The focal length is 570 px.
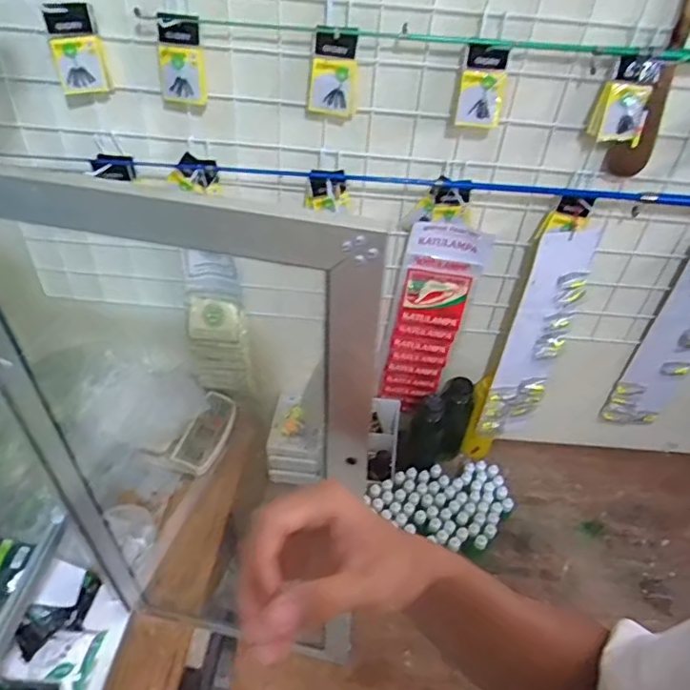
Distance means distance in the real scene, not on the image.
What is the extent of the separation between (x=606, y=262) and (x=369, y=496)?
20.88 inches

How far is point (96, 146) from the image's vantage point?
75.0cm

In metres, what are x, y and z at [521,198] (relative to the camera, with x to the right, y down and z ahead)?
(0.239, -0.198, 0.770)

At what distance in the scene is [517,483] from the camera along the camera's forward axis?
3.418 ft

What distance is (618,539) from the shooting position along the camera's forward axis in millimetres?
980

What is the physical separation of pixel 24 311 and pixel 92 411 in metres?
0.206

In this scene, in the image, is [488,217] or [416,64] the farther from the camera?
[488,217]

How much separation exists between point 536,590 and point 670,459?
412mm

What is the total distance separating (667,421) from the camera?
1.041m

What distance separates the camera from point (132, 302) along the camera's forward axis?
0.925 meters

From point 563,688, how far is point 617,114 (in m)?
0.599

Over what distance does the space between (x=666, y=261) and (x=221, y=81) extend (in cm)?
65.4

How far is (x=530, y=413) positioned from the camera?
99.7 centimetres

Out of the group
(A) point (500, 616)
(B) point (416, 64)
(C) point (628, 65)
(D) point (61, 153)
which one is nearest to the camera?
(A) point (500, 616)

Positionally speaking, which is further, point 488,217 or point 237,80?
point 488,217

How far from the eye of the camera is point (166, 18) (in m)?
0.635

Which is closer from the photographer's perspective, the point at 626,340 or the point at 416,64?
the point at 416,64

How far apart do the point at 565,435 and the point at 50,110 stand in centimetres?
99.1

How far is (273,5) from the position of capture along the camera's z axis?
63.1 centimetres

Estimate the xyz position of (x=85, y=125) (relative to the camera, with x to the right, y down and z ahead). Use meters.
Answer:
(-0.336, -0.284, 0.735)

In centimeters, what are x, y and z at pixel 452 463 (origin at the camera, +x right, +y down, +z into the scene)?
(20.7, 22.9, 109.9)

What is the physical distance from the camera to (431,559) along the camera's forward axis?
381 millimetres

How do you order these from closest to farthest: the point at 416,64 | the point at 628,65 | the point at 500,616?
1. the point at 500,616
2. the point at 628,65
3. the point at 416,64
